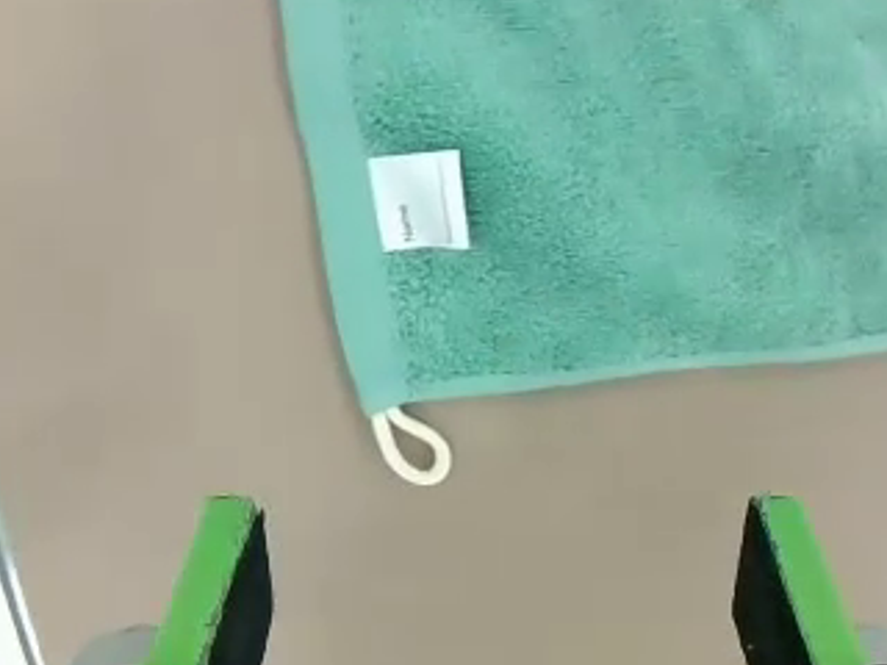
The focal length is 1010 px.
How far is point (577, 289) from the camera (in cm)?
33.1
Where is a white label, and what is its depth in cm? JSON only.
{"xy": [419, 198], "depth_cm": 32.1}
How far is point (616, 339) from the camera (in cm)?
33.7
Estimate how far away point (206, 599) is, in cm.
11.7
